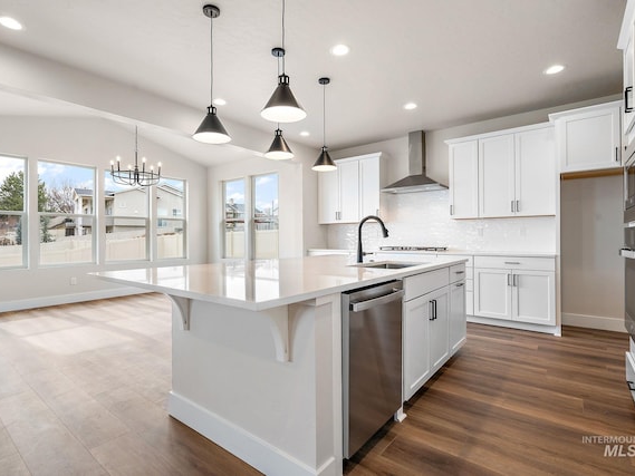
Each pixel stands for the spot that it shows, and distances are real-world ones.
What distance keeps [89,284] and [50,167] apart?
2111 mm

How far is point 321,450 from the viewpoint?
1.46m

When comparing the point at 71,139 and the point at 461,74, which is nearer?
the point at 461,74

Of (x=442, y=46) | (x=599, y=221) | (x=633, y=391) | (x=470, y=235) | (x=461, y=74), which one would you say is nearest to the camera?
(x=633, y=391)

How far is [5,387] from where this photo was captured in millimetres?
2444

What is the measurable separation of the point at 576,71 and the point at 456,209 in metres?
1.91

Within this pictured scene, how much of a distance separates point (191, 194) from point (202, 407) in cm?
640

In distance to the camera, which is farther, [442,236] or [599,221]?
[442,236]

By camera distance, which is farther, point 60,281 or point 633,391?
point 60,281

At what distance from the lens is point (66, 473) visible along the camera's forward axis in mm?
1553

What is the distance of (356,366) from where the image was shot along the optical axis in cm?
165

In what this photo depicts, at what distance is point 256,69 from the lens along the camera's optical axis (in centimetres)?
323

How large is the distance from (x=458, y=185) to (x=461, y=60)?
1.89 metres

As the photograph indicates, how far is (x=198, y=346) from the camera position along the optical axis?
1.92 meters

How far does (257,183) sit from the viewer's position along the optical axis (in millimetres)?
7102

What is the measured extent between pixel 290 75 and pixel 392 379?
2.92 metres

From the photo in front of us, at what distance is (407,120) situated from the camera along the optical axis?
4.76 meters

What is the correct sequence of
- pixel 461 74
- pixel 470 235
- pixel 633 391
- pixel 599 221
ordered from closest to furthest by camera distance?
1. pixel 633 391
2. pixel 461 74
3. pixel 599 221
4. pixel 470 235

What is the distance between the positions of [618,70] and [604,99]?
72 centimetres

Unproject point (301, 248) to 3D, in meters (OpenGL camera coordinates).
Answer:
(-0.28, -0.18, -5.84)

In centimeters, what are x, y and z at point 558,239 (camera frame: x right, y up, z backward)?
(268, -1, -382)

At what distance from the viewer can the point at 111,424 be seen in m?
1.97

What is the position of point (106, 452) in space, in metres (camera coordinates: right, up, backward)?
(-1.11, -1.12, -1.71)
